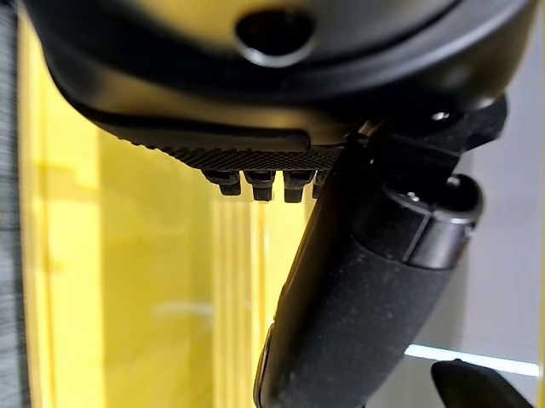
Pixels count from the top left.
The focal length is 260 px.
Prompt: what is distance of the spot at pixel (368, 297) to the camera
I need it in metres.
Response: Estimated at 0.067 metres.

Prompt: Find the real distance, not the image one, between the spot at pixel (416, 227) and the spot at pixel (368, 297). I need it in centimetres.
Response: Around 2.2 centimetres, point to point.

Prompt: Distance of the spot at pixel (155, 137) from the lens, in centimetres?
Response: Close to 6.4 centimetres.

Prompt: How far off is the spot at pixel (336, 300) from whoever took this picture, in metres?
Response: It's about 0.070 metres away.

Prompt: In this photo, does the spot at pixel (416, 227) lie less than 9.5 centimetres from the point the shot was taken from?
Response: Yes.

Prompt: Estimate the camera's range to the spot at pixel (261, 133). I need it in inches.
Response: It's about 2.4 inches away.

